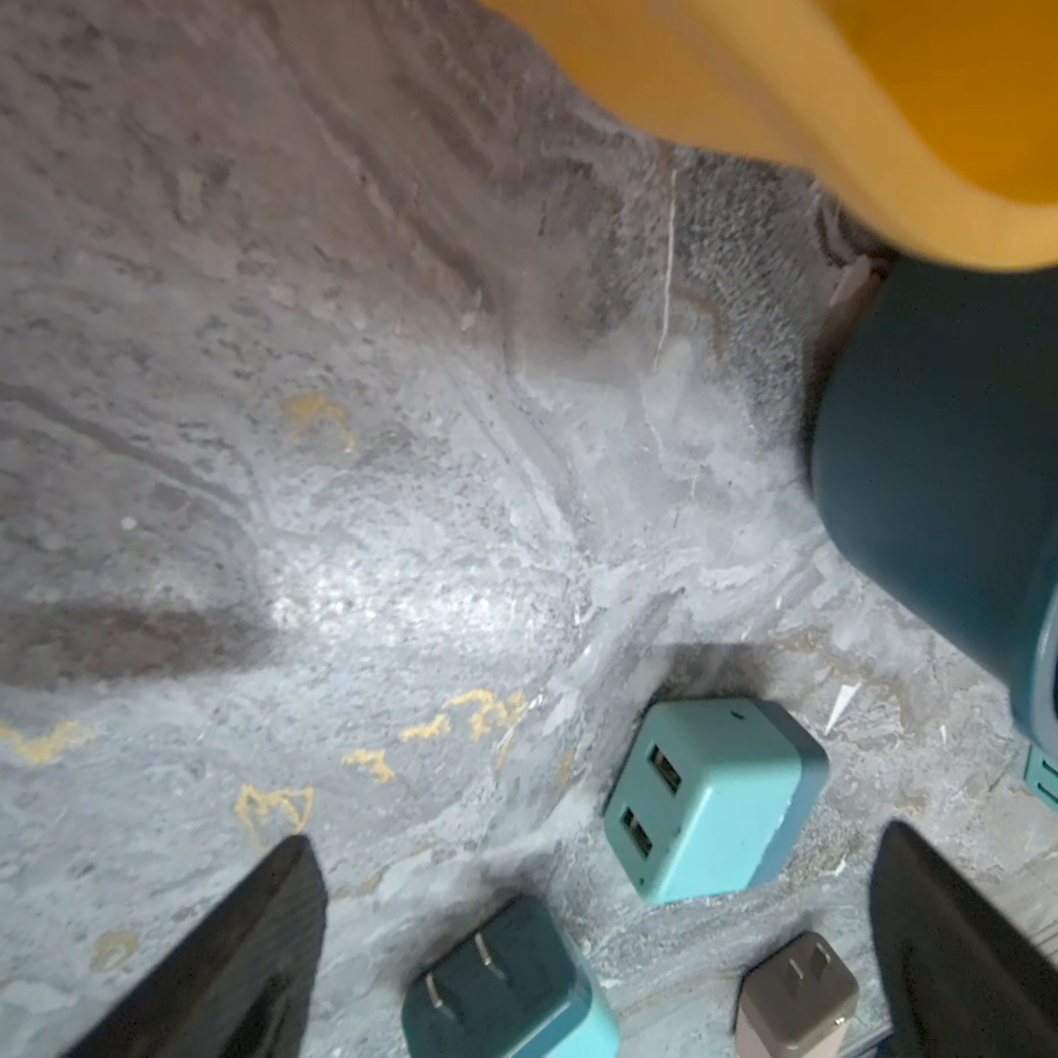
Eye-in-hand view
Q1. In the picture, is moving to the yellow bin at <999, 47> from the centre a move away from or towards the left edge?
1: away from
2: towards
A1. 1

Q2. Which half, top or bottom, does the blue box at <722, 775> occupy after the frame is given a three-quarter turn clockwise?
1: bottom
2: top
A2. 2

